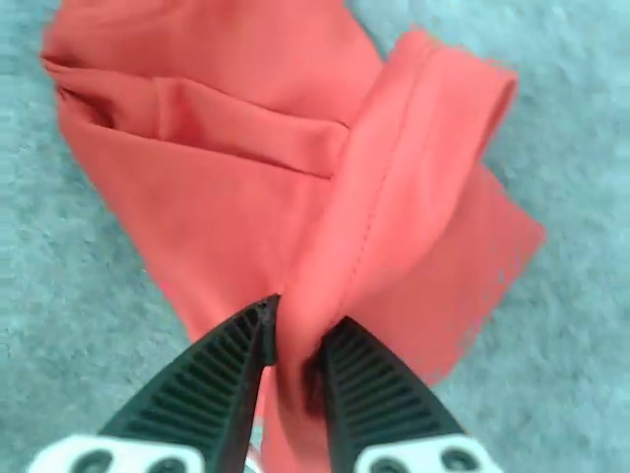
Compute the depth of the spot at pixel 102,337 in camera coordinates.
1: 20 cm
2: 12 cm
1: 20 cm
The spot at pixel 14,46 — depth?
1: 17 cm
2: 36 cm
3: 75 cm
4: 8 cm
1: 17 cm
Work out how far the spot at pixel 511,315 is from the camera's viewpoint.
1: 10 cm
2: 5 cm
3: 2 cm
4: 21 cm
4: 21 cm
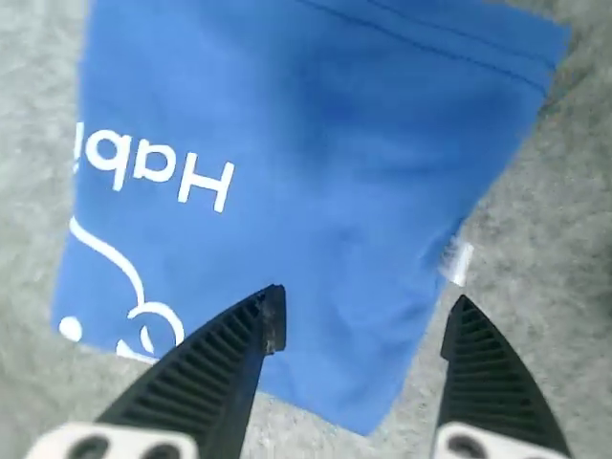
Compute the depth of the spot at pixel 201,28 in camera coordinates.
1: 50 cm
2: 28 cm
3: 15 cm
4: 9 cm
3: 15 cm
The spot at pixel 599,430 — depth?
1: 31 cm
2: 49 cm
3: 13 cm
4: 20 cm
4: 20 cm
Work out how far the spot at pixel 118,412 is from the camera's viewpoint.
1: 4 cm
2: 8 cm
2: 8 cm
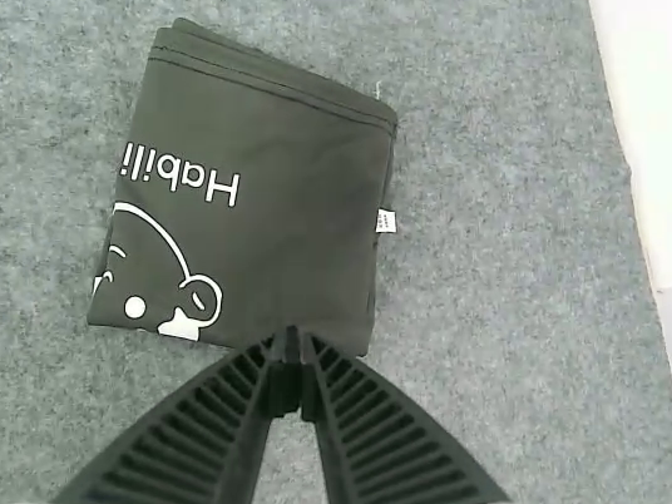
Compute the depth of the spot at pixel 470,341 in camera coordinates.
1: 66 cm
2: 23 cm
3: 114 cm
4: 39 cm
4: 39 cm
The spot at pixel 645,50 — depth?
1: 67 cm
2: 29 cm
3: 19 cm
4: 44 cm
4: 44 cm
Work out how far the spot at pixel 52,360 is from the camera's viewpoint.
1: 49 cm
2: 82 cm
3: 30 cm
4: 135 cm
3: 30 cm
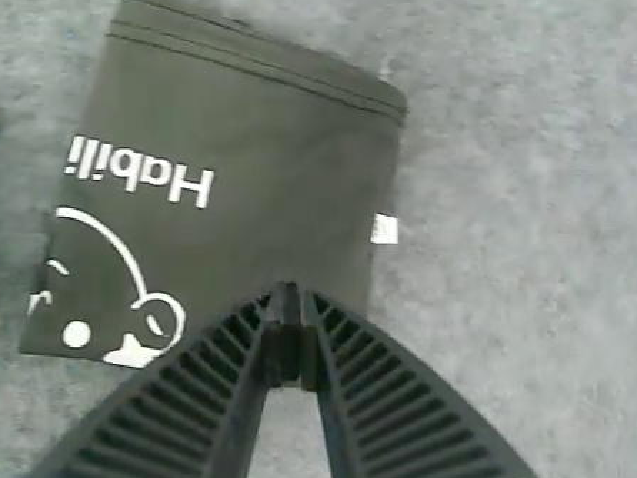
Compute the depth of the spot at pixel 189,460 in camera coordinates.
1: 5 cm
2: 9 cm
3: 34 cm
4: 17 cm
2: 9 cm
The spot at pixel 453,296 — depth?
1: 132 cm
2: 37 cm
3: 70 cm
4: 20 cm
2: 37 cm
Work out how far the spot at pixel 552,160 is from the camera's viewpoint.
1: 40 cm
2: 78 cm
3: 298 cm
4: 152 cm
1: 40 cm
